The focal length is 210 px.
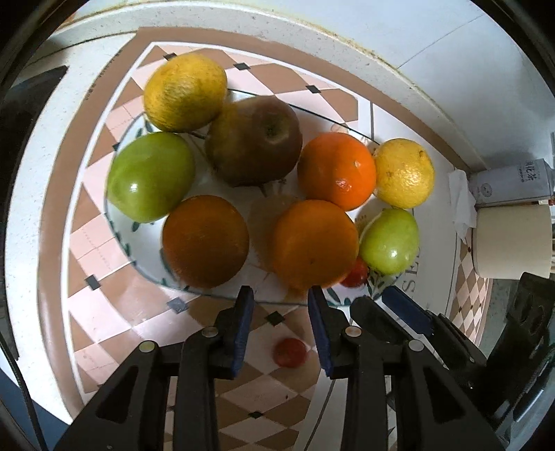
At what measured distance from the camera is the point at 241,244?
0.115 metres

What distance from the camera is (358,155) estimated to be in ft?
0.450

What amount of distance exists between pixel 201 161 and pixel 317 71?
18.0 centimetres

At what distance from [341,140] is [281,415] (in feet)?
0.893

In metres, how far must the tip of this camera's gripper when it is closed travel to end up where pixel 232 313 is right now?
0.048

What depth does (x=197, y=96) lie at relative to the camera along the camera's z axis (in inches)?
3.72

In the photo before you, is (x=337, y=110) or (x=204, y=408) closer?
(x=204, y=408)

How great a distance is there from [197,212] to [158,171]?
1.30 inches

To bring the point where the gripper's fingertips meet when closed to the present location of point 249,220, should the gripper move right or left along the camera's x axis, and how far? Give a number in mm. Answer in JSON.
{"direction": "left", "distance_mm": 23}

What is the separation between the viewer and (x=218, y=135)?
4.32 inches

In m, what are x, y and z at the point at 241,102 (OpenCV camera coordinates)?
(-0.022, -0.078, 0.106)

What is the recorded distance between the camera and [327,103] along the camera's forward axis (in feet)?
0.647

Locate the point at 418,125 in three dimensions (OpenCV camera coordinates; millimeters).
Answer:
(220, -173, 250)

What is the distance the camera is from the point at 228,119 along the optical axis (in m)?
0.106

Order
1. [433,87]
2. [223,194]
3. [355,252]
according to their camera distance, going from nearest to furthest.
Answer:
1. [355,252]
2. [223,194]
3. [433,87]

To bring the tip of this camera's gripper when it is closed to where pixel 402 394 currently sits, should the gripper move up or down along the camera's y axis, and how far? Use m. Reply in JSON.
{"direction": "down", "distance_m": 0.021}

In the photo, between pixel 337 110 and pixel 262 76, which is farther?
pixel 337 110

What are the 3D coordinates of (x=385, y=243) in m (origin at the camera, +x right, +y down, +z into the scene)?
(0.083, 0.006, 0.152)

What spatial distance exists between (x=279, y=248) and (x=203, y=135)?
0.109 m

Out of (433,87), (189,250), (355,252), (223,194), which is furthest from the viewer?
(433,87)

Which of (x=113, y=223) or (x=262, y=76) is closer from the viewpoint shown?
(x=113, y=223)

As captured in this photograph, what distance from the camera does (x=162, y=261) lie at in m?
0.130

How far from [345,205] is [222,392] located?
0.197 metres

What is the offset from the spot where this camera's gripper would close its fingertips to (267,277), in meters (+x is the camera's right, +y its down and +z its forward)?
(-0.008, -0.003, 0.027)

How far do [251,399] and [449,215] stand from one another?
376 millimetres

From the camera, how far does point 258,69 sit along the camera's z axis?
17.4 centimetres

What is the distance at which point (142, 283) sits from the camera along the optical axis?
0.462 ft
